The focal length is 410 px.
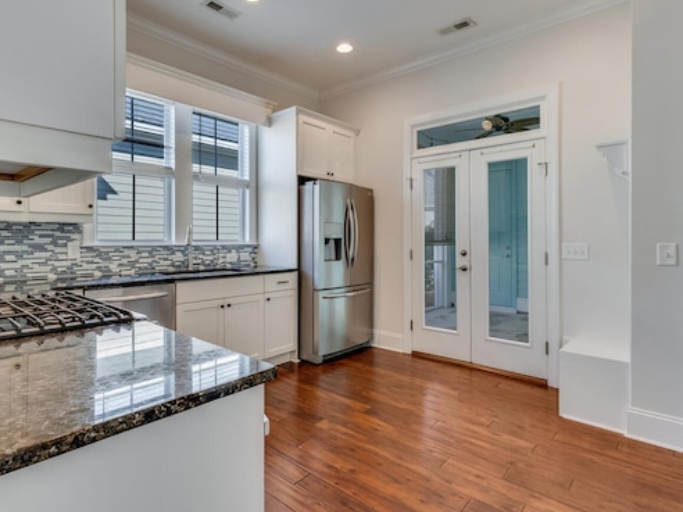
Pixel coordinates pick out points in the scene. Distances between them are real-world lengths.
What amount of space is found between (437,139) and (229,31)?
2130mm

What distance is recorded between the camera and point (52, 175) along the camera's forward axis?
965 millimetres

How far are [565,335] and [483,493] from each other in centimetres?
181

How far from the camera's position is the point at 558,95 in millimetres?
3313

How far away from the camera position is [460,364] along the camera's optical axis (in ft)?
12.7

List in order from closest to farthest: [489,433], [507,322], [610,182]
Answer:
[489,433] < [610,182] < [507,322]

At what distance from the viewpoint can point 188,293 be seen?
292 cm

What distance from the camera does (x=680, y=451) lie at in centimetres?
236

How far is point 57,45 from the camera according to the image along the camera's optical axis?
689 millimetres

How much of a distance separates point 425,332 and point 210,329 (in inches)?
82.8

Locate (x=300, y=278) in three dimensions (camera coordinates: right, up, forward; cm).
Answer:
(-40, -21, 391)

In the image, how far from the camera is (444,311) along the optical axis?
4.01 m

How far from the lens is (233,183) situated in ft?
13.2

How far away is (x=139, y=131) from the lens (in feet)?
10.8

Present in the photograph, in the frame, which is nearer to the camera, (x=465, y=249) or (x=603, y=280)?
(x=603, y=280)

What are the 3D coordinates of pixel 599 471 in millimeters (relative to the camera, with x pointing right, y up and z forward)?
(1274, -1068, 2163)

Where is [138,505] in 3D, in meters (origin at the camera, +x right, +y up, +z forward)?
(-0.37, -0.46, 0.74)

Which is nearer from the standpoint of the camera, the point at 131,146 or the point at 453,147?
the point at 131,146

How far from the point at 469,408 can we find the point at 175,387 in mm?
2516

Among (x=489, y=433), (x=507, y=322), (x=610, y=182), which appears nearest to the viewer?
(x=489, y=433)

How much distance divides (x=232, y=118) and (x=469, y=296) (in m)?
2.72

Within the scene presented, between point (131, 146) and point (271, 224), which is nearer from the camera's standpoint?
point (131, 146)

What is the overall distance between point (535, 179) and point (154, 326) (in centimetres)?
317
